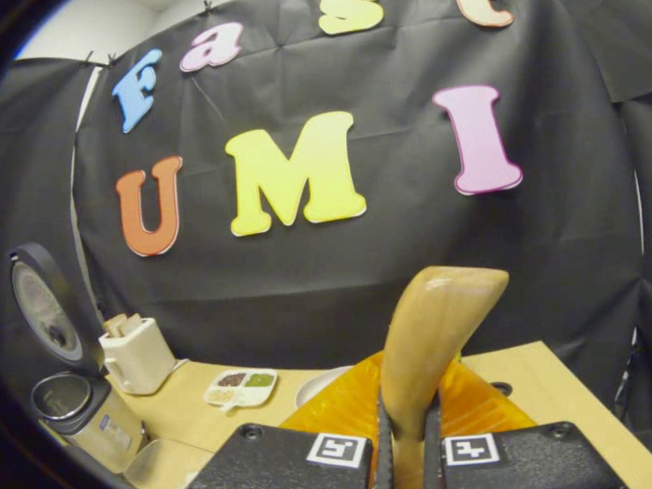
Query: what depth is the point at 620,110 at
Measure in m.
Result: About 0.423 meters.
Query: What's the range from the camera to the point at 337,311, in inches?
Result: About 28.0 inches.
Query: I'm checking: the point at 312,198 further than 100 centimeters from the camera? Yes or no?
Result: No
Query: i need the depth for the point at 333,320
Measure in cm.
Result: I'd estimate 71.5 centimeters.
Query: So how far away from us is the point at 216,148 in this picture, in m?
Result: Roughly 0.779 meters.
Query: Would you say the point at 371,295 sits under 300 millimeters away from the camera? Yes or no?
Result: No
